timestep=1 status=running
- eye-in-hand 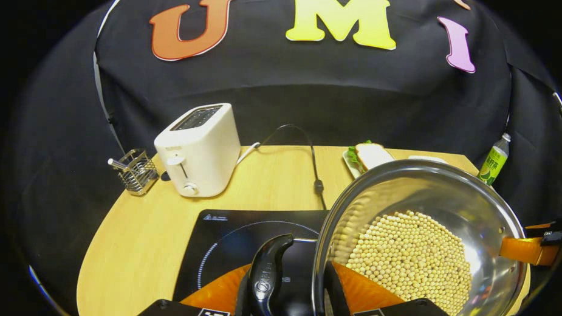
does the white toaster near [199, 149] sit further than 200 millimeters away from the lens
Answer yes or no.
Yes
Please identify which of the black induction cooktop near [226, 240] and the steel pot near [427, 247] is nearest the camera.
steel pot
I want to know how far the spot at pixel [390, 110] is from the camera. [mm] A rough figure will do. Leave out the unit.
565
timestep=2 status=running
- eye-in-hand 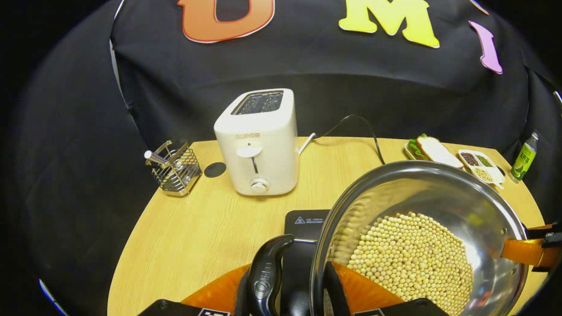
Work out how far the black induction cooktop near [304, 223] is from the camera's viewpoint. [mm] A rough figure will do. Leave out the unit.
252
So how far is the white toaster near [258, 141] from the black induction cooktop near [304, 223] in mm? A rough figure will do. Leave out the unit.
150
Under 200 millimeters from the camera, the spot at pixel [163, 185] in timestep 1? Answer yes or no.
No
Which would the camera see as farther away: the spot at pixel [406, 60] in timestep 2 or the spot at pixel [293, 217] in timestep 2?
spot at pixel [406, 60] in timestep 2
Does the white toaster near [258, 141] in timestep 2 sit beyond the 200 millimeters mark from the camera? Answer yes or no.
Yes
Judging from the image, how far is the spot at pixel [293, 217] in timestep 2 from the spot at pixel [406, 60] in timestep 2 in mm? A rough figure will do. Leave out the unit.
589
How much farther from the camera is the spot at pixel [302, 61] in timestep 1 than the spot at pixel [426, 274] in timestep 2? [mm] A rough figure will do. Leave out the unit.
382
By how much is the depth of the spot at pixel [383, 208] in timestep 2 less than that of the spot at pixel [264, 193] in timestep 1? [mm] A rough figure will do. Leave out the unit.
221
